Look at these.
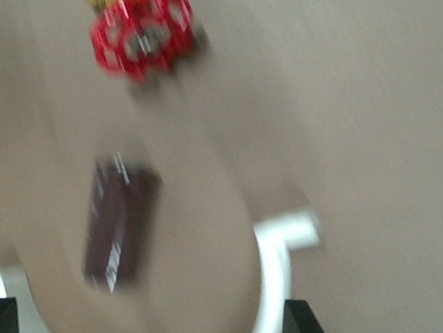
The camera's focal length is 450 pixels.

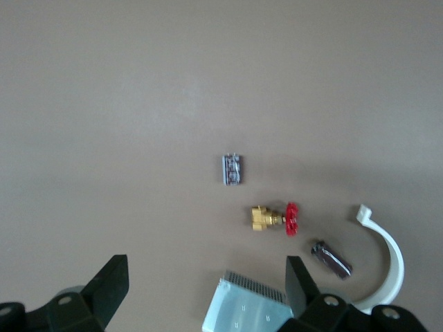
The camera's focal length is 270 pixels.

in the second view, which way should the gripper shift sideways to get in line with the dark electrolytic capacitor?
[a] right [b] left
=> [a] right
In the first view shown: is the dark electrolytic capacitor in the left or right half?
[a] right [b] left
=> [b] left
